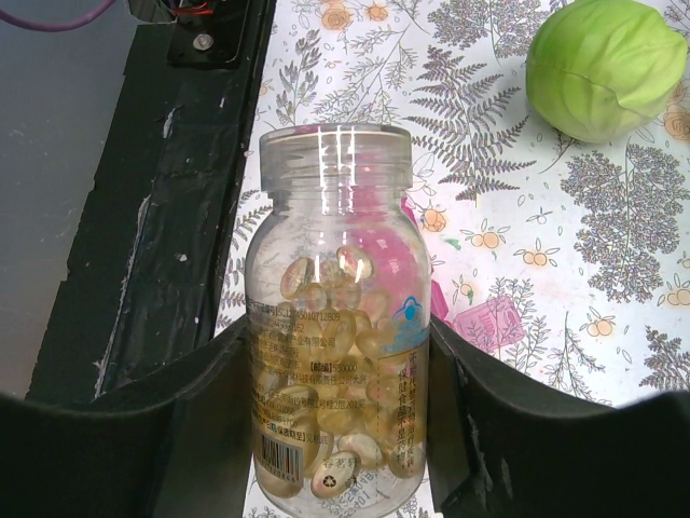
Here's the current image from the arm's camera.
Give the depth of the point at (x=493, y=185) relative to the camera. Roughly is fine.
33cm
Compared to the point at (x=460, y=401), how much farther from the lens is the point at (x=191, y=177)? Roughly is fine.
27cm
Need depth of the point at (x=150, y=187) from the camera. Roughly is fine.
35cm
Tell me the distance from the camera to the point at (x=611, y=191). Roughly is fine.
31cm
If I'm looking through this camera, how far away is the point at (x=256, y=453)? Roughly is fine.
11cm
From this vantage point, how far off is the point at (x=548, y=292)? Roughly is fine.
29cm
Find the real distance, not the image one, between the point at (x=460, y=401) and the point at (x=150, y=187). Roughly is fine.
34cm
